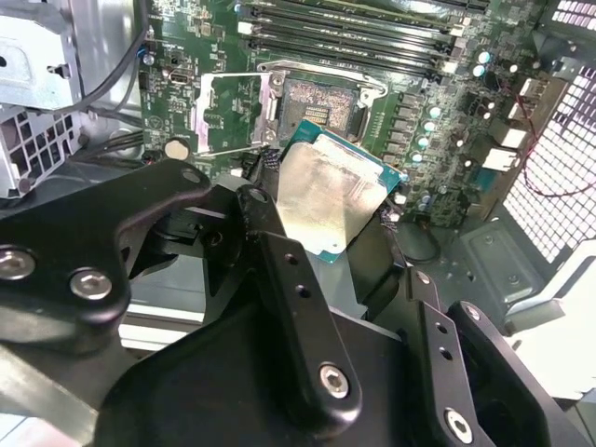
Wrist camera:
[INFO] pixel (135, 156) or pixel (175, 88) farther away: Pixel (135, 156)
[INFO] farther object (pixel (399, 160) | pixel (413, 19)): Pixel (399, 160)
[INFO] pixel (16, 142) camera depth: 25.3 centimeters
